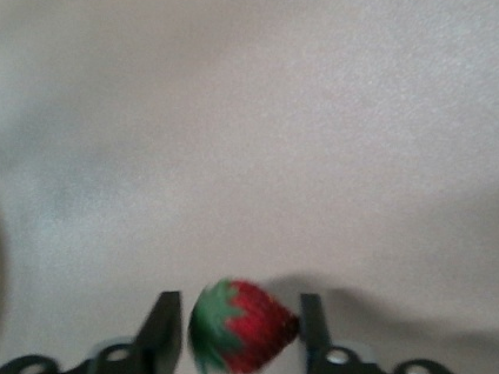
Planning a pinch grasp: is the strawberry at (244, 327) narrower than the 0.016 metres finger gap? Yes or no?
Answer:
no
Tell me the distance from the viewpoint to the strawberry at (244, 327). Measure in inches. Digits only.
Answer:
5.4
